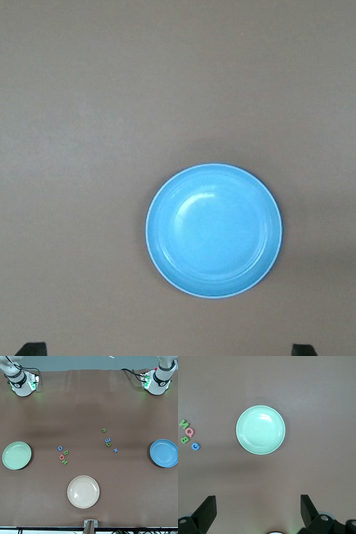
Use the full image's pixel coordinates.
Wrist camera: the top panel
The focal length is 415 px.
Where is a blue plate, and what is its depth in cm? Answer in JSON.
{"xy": [213, 232], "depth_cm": 62.7}
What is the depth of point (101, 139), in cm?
62.1
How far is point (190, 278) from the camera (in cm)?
62.8
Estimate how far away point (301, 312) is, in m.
0.64
